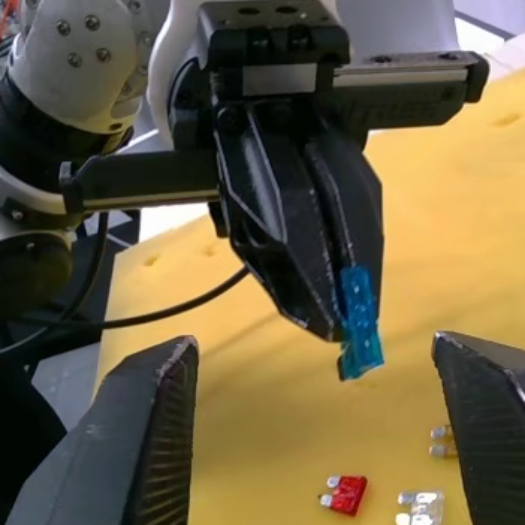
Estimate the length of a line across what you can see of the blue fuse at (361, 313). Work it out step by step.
Real size ≈ 1.9 cm
Edges: (361, 266), (361, 376)
Apparent size = 376 − 266 = 110 px
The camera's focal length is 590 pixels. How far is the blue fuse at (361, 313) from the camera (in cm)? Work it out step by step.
Distance from the camera = focal length × real size ÷ apparent size = 590 × 1.9 ÷ 110 = 10.2 cm
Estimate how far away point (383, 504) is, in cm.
25.3
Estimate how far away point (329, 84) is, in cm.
14.6
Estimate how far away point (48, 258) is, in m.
0.285
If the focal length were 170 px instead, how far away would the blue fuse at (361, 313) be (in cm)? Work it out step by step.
Distance from the camera = focal length × real size ÷ apparent size = 170 × 1.9 ÷ 110 = 2.9 cm
